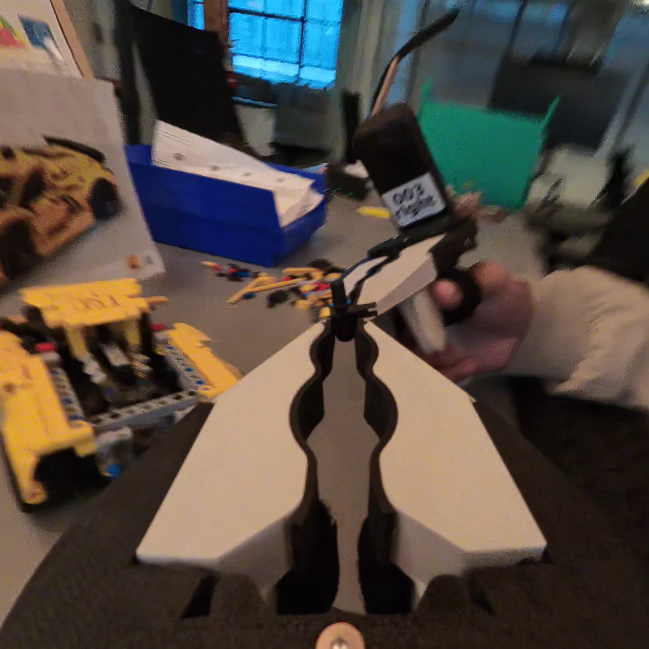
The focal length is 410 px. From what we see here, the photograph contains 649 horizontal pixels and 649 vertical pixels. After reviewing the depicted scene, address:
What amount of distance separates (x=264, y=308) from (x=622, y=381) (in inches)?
13.46

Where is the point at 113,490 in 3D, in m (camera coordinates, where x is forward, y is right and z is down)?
(0.074, -0.038, 0.030)

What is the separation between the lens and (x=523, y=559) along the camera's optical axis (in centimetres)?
5.9

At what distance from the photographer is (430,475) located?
2.92 inches

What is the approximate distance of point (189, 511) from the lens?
0.07 m

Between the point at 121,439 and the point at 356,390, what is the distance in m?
0.18

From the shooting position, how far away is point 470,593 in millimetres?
55

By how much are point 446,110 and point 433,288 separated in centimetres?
128.9

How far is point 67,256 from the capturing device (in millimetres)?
416

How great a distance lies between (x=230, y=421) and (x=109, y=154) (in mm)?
461

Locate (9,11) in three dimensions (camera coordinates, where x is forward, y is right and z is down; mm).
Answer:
(419, -280, -276)

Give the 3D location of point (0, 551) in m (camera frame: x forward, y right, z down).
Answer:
(0.195, -0.152, 0.108)

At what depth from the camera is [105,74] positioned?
463.0 cm

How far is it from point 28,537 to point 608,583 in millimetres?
247

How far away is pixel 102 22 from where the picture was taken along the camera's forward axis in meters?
4.57

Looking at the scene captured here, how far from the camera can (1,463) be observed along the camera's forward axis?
0.24 m

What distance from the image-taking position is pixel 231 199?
54.1cm
